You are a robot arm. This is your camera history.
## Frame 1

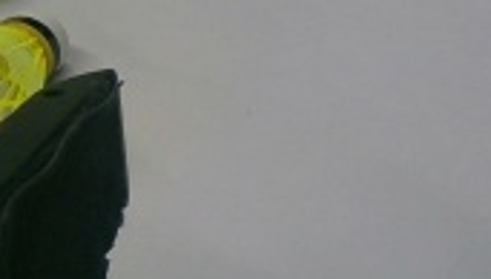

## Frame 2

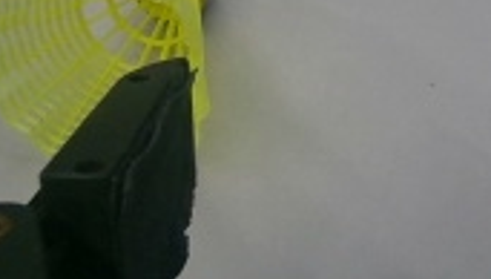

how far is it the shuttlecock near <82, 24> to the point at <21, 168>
The distance of the shuttlecock near <82, 24> from the point at <21, 168> is about 4.4 centimeters.
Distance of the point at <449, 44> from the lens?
In this image, the depth of the point at <449, 44> is roughly 18.9 centimeters.
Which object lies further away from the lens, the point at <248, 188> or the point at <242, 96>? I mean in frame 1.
Depth comparison of the point at <248, 188> and the point at <242, 96>: the farther is the point at <242, 96>.
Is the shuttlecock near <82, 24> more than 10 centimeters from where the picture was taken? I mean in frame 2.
Yep.
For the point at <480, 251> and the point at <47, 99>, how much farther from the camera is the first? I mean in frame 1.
Relative to the camera, the point at <480, 251> is deeper than the point at <47, 99> by 7.6 centimeters.
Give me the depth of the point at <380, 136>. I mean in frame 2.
The camera sees the point at <380, 136> at a depth of 17.2 centimeters.
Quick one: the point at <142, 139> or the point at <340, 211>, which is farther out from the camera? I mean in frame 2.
Of the point at <340, 211> and the point at <142, 139>, the one farther from the camera is the point at <340, 211>.
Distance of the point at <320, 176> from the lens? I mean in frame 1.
The distance from the camera to the point at <320, 176> is 19.4 centimeters.
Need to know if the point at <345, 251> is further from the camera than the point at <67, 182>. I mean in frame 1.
Yep.
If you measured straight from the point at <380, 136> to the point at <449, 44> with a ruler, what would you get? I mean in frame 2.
The segment joining the point at <380, 136> and the point at <449, 44> has a length of 4.2 centimeters.
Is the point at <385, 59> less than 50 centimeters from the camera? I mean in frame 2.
Yep.
